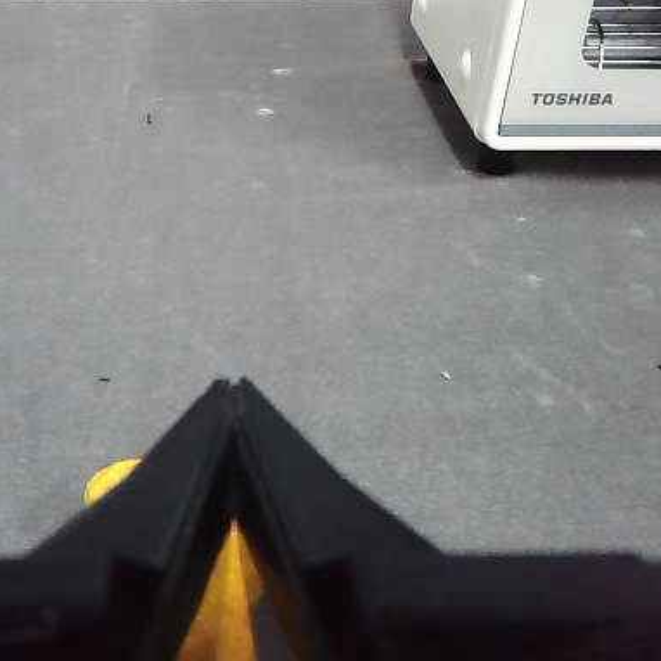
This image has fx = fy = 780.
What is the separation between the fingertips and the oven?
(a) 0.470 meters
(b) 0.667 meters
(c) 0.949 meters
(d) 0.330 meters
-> d
